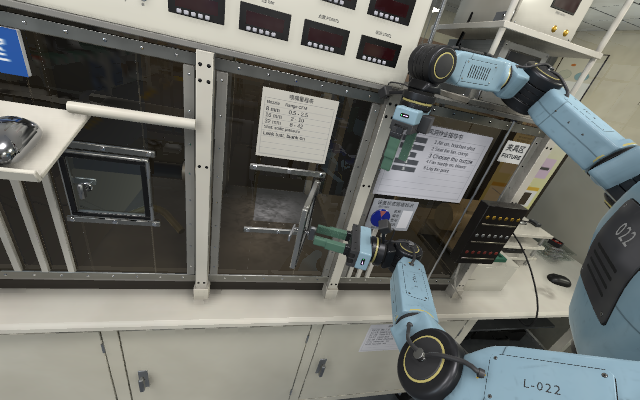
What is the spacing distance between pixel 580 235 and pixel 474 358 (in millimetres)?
2055

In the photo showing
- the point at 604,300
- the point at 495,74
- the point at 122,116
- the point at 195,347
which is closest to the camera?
the point at 604,300

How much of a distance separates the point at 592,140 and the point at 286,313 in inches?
34.11

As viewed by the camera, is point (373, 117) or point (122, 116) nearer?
point (122, 116)

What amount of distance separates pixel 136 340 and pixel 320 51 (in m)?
0.941

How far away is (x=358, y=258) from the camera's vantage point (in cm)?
60.6

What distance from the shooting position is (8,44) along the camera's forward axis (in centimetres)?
48.1

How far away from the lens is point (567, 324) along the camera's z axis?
5.819ft

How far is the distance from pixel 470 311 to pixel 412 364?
2.790ft

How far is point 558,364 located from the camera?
0.266m

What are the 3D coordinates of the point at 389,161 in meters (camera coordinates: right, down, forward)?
(0.149, -0.083, 0.586)

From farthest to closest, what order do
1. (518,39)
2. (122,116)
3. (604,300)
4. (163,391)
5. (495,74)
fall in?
1. (163,391)
2. (518,39)
3. (495,74)
4. (122,116)
5. (604,300)

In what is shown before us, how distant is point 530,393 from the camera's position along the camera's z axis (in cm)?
26.5

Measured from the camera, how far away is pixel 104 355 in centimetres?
81.8

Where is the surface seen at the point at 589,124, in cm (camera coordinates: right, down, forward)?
(53.2, -14.9, 53.9)

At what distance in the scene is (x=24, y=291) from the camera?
74.9 cm

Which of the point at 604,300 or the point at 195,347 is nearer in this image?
the point at 604,300

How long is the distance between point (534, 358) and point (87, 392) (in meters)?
1.242

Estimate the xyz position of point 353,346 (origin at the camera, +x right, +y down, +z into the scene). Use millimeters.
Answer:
(128, 561, 1046)

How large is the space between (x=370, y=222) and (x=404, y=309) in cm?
38.9

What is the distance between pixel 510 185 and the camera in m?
0.877

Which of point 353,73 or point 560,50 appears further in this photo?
point 560,50

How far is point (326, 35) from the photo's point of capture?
557 mm
